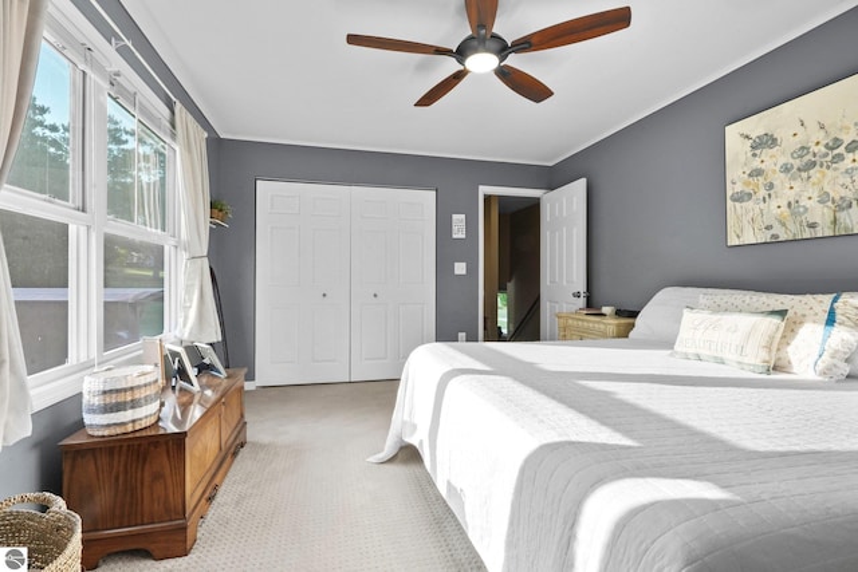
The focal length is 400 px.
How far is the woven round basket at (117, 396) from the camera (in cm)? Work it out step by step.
Opposite edges: (81, 400), (161, 400)
Physical size ≈ 30.4 cm
Apparent size = 161 - 81 = 80 px
Distance = focal length · physical size / apparent size = 400 · 30.4 / 80 = 152.0 cm
